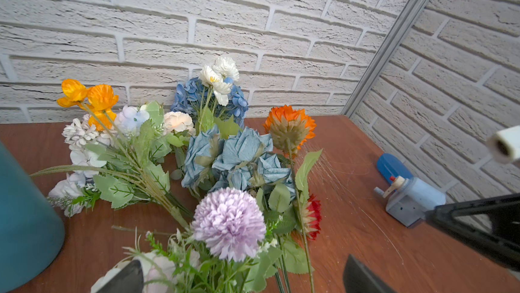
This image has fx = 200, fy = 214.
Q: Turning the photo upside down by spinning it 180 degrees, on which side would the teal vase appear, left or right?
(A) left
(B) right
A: B
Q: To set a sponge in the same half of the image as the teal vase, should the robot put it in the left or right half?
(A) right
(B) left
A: B
